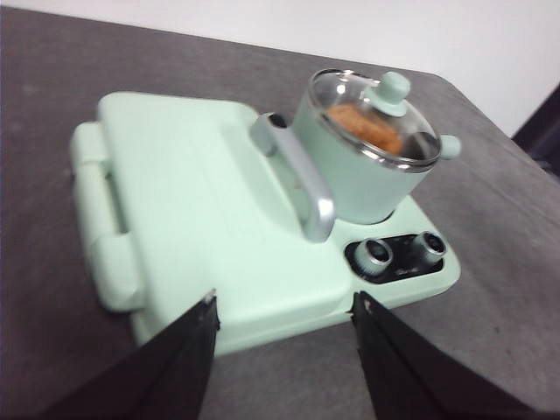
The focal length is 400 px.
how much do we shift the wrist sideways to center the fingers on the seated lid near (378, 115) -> Right: 97 mm
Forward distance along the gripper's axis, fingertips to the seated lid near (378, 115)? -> Around 327 mm
